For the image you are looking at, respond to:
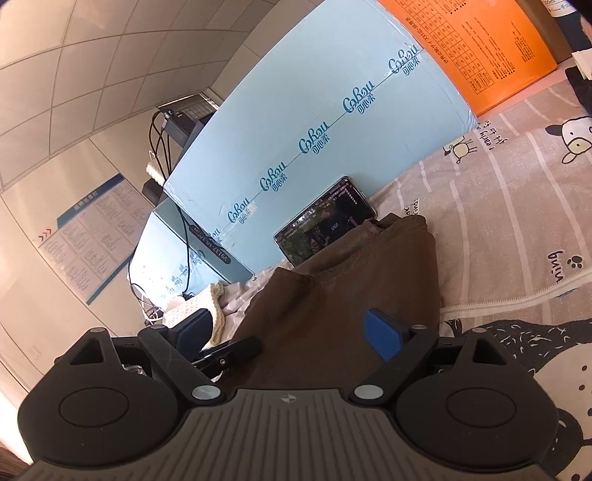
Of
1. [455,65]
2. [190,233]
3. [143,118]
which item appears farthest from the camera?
[143,118]

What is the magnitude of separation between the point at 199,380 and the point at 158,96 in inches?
150.81

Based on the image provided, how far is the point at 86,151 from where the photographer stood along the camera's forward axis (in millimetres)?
2179

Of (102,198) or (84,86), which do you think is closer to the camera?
(84,86)

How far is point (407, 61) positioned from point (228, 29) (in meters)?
3.66

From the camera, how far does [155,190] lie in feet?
2.12

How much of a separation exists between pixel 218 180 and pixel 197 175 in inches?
1.58

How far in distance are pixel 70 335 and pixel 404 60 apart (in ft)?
7.79

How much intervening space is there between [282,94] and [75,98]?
8.139ft

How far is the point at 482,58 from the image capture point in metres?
0.26

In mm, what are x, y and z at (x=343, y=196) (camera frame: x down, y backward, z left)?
(-70, -383, -80)

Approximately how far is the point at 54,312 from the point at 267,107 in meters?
2.21

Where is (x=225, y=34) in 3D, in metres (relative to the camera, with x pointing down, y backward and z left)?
(-2.771, -2.779, 0.806)

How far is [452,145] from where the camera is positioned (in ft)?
0.98

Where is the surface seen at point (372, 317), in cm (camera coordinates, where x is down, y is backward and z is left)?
(3.2, -11.6, -3.8)

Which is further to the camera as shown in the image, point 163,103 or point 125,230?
point 163,103

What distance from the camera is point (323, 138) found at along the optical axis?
360 millimetres

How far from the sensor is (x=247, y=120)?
14.59 inches

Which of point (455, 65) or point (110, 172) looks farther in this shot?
point (110, 172)

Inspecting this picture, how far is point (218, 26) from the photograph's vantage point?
247.3 centimetres

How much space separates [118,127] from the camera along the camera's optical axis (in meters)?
2.56

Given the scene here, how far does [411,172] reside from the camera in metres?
0.34

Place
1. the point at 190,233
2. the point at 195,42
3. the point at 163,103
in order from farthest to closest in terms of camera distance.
the point at 163,103
the point at 195,42
the point at 190,233
